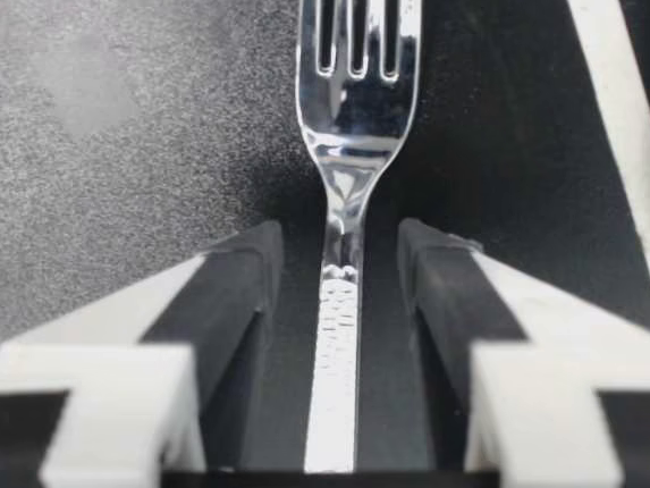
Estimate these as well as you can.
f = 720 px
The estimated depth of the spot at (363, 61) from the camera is 148 millimeters.
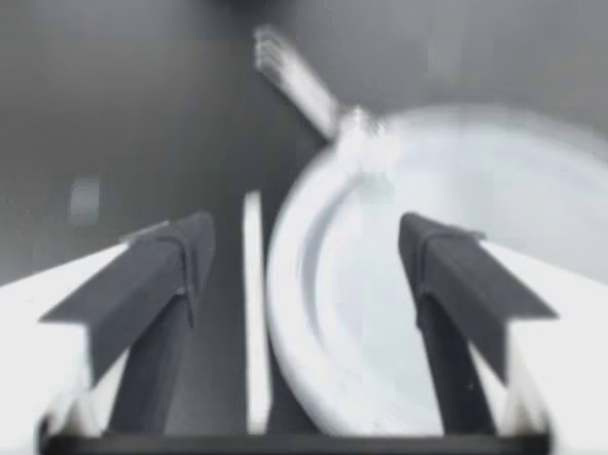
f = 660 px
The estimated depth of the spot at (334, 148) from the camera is 438 millimeters.
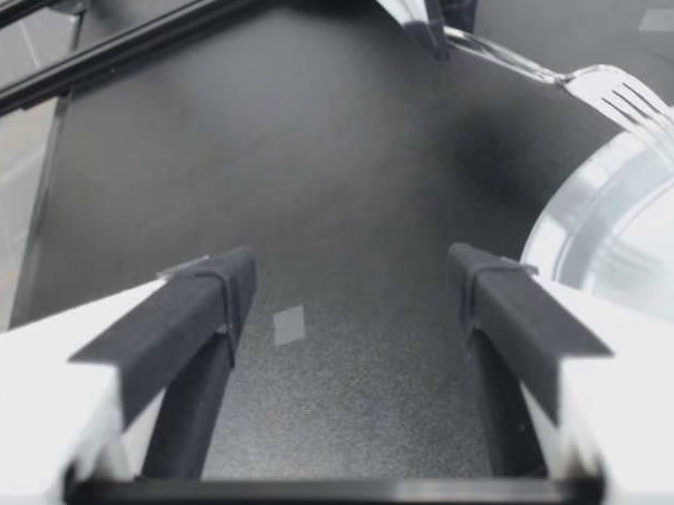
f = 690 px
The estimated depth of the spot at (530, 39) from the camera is 439 millimeters.
